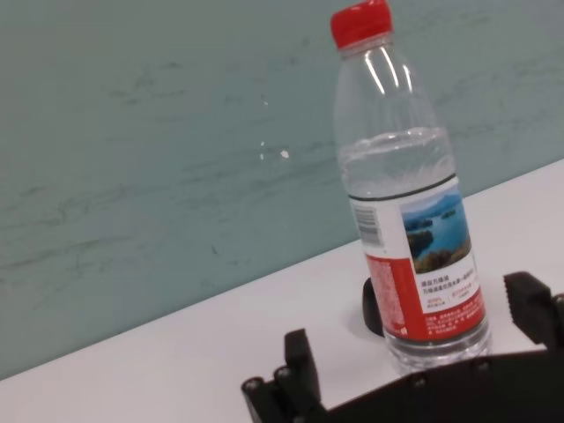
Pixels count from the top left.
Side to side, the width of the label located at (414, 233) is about 5.9 centimeters.
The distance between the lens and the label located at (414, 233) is 28.8 centimeters.
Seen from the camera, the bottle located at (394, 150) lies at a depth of 27.9 centimeters.
